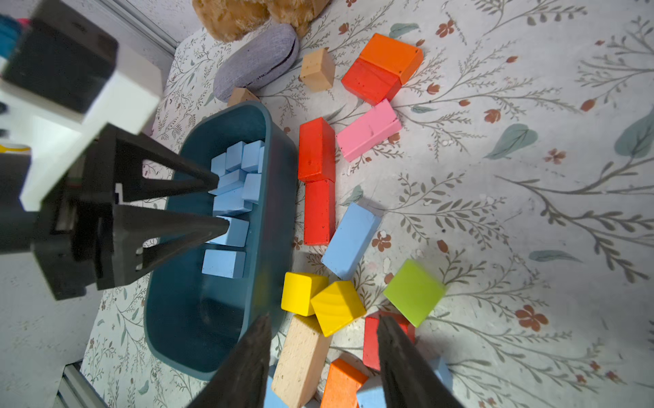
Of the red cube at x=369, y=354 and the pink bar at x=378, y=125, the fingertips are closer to the red cube.
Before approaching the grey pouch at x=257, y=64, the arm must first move 95 millimetres to the left and 103 millimetres up.
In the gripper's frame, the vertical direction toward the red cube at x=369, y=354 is down.
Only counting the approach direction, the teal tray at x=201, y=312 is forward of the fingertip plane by 132 millimetres.
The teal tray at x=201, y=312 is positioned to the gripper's left.
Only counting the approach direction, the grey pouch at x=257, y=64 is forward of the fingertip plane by 292 millimetres.
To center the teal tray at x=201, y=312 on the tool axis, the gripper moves 156 millimetres to the left and 156 millimetres down.
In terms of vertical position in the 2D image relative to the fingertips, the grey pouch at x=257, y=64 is further up.
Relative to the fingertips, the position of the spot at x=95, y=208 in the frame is higher.
